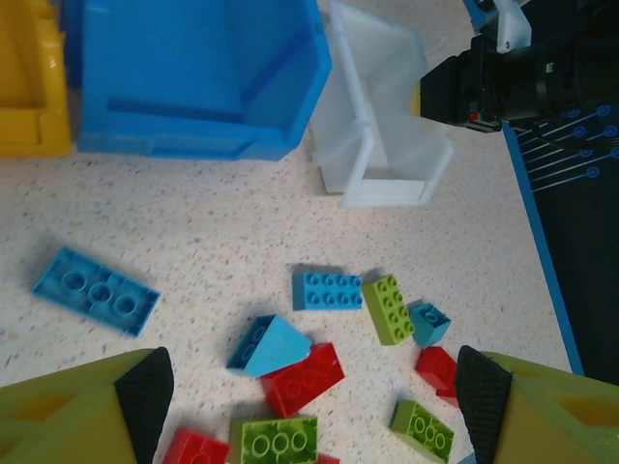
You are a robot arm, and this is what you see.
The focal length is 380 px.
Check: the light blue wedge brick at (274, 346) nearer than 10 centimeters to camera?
no
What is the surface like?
It is a pale, speckled tabletop.
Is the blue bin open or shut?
The blue bin is open at the top.
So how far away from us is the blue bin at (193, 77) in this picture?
32.2 centimeters
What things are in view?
Toy bricks, plastic bins, gripper fingers and another robot arm
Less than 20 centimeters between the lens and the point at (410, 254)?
no
